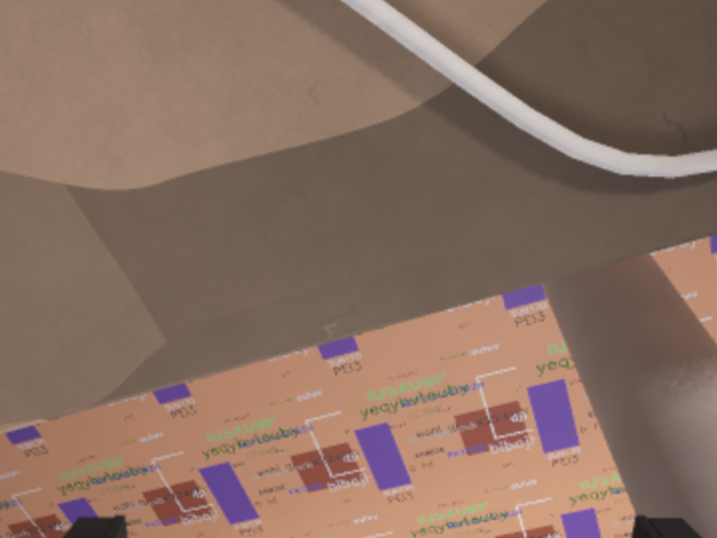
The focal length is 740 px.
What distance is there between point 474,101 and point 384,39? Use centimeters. 1.9
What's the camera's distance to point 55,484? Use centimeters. 139.0
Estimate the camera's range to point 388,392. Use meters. 1.277
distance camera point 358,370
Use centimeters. 125.8
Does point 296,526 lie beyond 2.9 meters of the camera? No.
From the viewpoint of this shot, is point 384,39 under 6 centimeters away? No.
